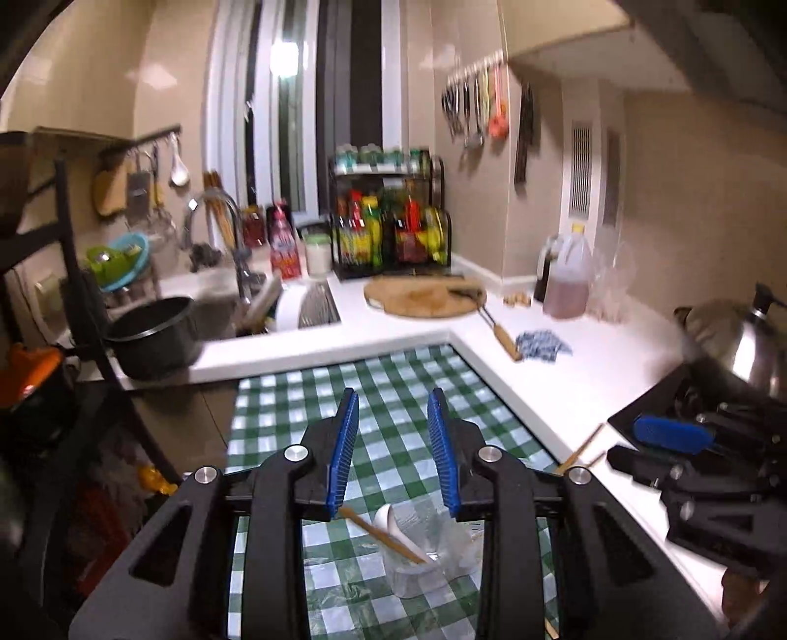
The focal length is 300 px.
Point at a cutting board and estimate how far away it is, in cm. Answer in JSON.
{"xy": [411, 296], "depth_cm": 81.9}
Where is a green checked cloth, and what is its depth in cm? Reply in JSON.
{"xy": [290, 399], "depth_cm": 54.1}
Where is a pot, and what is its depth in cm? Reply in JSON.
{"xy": [154, 340], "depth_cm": 43.2}
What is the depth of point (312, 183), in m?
1.065
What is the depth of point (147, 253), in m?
0.761
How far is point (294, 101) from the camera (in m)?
0.908
